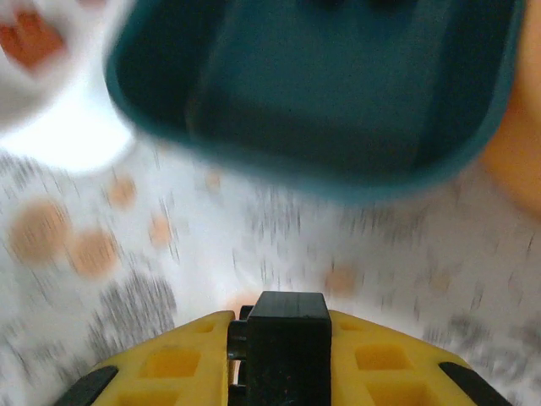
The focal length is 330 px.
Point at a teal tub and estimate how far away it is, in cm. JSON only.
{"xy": [338, 94], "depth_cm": 19.3}
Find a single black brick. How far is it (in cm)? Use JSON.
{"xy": [287, 317], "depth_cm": 7.5}
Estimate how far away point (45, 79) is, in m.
0.225
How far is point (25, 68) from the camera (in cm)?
22.7
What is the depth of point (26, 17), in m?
0.216
